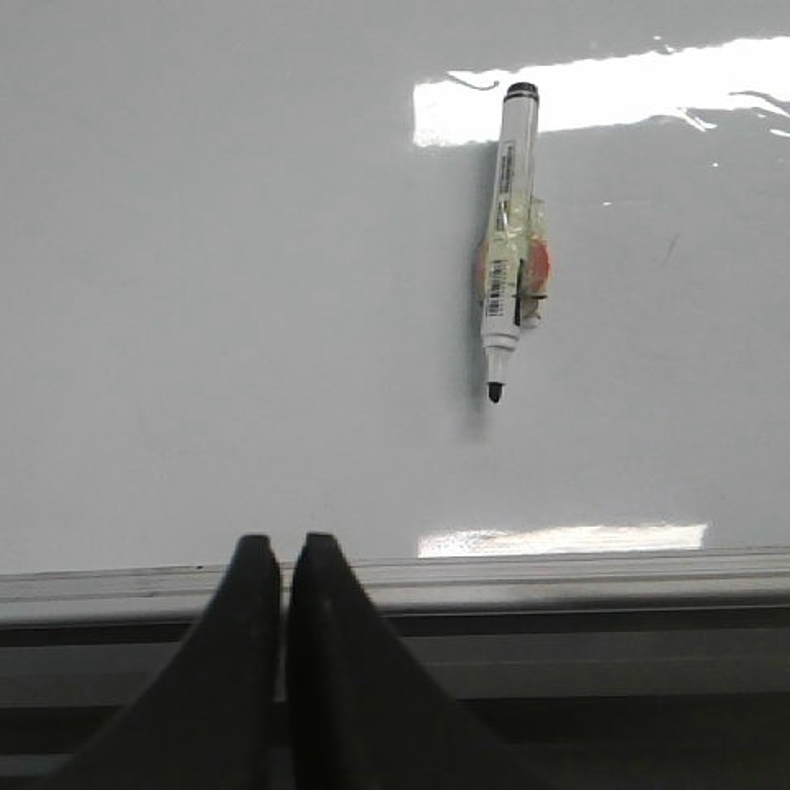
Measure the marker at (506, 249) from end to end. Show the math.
Physical size ≈ 13.8 cm
Endpoints: (497, 400), (517, 82)
Apparent size = √((517 − 497)² + (400 − 82)²) = 319 px
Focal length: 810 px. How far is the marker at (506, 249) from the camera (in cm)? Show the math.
Depth = focal length × physical size ÷ apparent size = 810 × 13.8 ÷ 319 = 35.0 cm
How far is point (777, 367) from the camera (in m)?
0.327
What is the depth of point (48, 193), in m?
0.379
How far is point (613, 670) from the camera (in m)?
0.336
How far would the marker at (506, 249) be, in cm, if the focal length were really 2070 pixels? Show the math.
Depth = focal length × physical size ÷ apparent size = 2070 × 13.8 ÷ 319 = 89.5 cm
